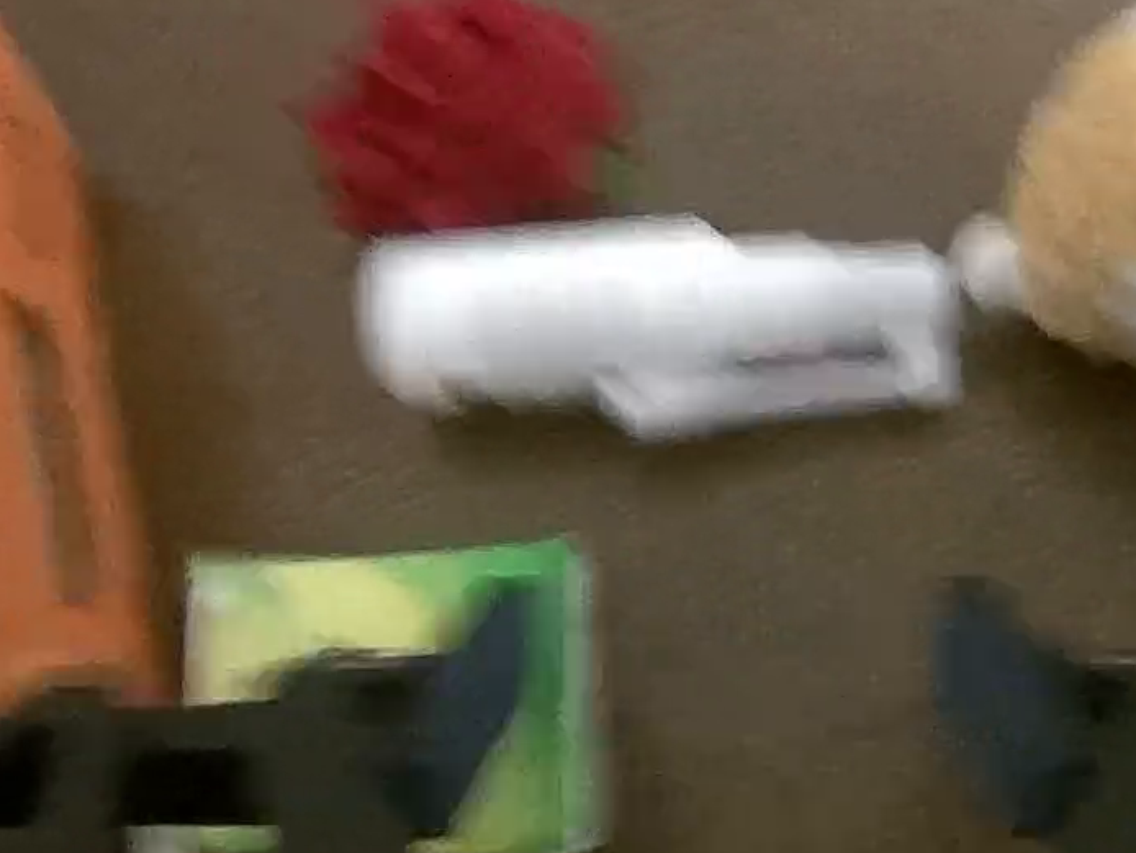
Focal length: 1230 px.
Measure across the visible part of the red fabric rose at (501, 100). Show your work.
Actual span ≈ 6.2 cm
Opposite edges: (304, 125), (613, 86)
Apparent span = sqrt((613 - 304)^2 + (125 - 86)^2) = 311 px
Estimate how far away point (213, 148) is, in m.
0.265
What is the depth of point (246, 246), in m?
0.249
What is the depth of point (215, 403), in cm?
22.9
